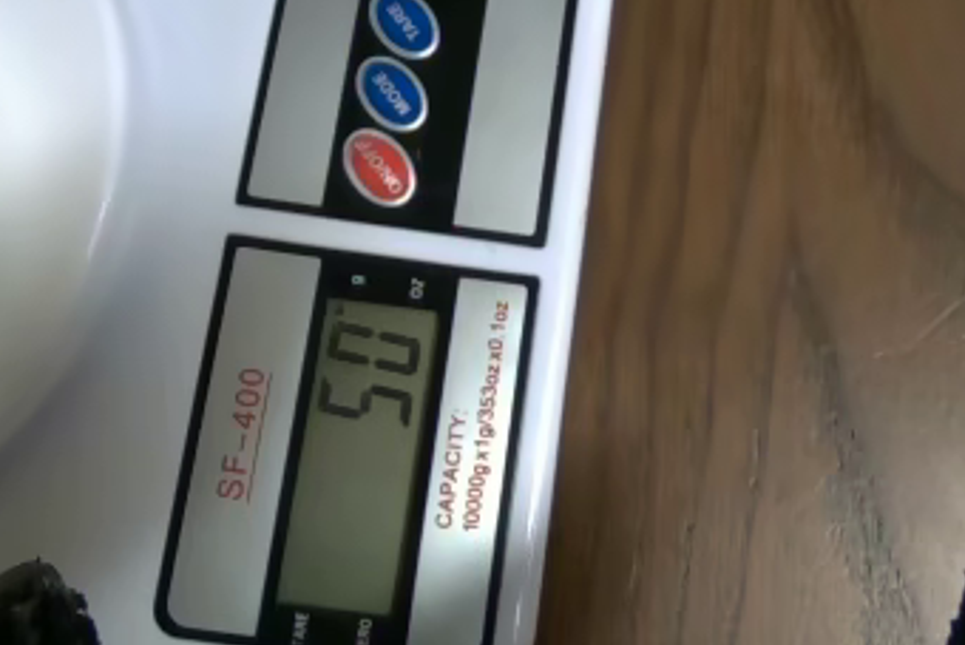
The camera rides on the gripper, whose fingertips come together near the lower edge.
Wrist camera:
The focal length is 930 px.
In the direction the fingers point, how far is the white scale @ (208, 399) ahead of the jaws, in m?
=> Approximately 0.064 m.
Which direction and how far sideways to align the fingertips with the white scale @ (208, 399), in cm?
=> Left: 5.4 cm.
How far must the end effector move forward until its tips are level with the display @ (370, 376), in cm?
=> Approximately 6.7 cm.
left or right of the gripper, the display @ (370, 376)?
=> Left.
